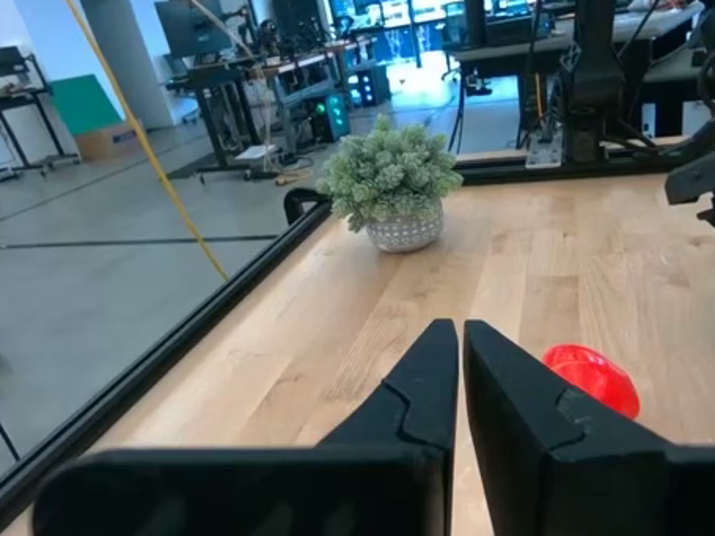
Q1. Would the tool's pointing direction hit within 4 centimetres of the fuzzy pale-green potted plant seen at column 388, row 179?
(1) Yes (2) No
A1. (2)

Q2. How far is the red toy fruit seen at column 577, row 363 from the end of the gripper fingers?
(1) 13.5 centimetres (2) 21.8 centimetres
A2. (2)

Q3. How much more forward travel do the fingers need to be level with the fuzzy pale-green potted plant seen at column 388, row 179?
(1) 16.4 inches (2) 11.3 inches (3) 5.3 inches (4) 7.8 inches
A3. (1)

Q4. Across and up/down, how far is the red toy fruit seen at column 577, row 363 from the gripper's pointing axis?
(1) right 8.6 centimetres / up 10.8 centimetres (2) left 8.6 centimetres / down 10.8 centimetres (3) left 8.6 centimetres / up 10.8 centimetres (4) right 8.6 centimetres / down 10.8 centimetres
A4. (4)

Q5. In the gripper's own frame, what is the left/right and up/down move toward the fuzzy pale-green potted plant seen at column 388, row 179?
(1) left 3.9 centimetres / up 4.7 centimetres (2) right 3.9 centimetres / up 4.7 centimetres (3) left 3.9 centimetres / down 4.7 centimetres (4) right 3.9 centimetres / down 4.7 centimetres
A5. (3)

